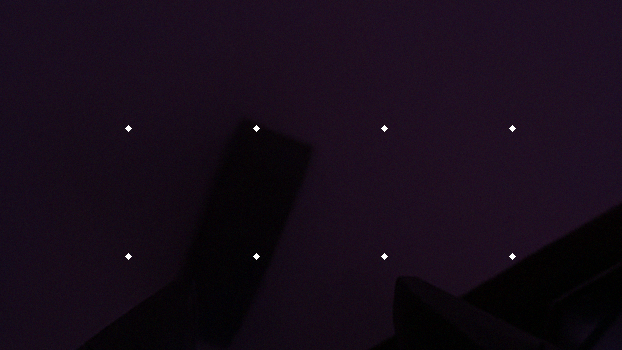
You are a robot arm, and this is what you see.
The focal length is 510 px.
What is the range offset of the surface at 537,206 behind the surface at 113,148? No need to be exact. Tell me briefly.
It's 1 inch deeper.
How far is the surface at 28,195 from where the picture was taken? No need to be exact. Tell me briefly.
It's about 5 inches away.
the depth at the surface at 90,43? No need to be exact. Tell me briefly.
Estimated at 5 inches.
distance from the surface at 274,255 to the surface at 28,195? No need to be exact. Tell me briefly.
About 3 inches.
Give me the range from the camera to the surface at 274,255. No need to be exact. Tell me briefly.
That's 5 inches.
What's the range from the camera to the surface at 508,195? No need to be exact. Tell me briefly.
Estimated at 6 inches.
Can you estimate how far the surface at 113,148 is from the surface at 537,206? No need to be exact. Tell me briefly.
I'd say 5 inches.
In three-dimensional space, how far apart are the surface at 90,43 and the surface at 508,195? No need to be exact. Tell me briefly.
About 5 inches, straight-line.
